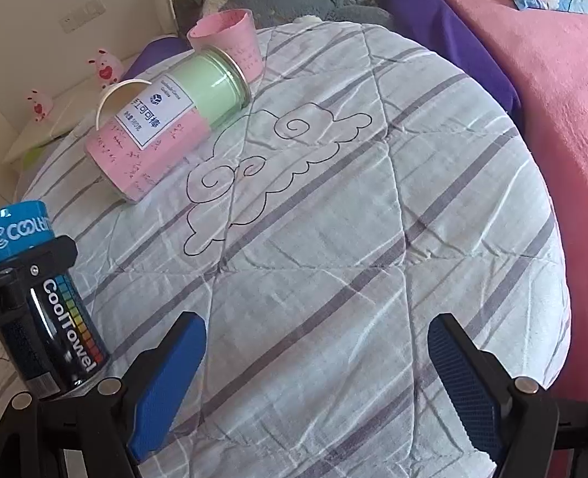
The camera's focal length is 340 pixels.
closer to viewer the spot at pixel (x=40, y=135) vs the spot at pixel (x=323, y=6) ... the spot at pixel (x=323, y=6)
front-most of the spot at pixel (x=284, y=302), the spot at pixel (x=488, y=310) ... the spot at pixel (x=488, y=310)
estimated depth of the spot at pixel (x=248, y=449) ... 14.1 cm
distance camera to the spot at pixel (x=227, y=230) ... 21.6 cm
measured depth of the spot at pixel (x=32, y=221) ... 14.9 cm
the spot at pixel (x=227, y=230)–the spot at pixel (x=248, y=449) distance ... 13.2 cm
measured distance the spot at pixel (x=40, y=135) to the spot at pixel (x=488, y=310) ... 162.6 cm
